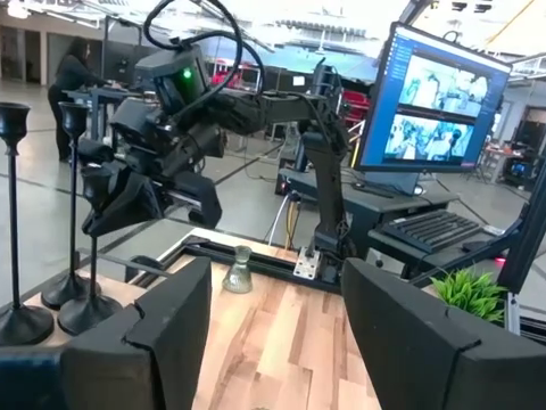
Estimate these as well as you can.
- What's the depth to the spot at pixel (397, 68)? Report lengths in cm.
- Around 91.7 centimeters.
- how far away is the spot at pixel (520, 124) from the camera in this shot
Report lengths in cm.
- Around 424.9 centimeters.
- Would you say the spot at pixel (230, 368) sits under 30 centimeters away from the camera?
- no
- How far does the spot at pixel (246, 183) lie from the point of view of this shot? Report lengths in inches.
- Depth: 148.0 inches.
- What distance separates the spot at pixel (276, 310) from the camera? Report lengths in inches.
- Close to 26.8 inches.
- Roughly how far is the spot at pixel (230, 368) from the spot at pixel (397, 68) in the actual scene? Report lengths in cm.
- Estimated: 77.7 centimeters.
